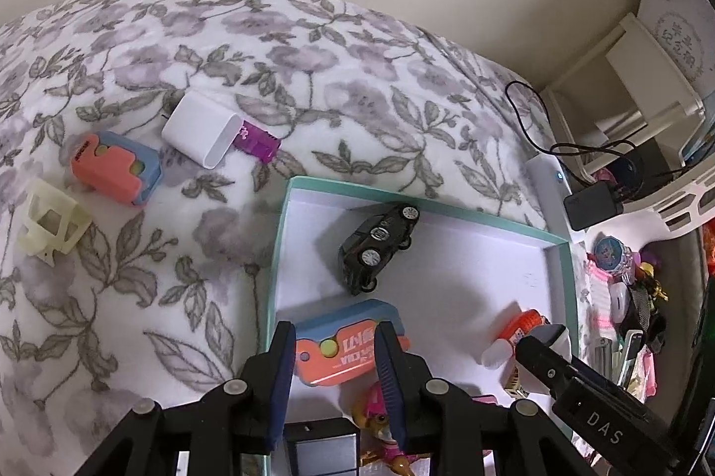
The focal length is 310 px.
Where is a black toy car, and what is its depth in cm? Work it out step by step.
Location: (376, 245)
Opposite edges: (356, 227), (392, 257)
Size in pixels = √((392 − 356)² + (257 − 227)²) = 47 px
Real size ≈ 2.9 cm
Depth = focal length × real size / size in pixels = 310 × 2.9 / 47 = 19.1 cm
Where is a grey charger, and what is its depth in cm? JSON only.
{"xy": [326, 462], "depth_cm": 13.8}
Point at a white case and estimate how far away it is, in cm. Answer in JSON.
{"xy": [200, 128], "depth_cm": 17.2}
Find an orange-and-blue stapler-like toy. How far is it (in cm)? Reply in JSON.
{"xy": [348, 344], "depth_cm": 16.8}
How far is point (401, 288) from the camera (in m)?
0.21
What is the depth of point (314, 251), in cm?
19.9
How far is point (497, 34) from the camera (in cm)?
35.0
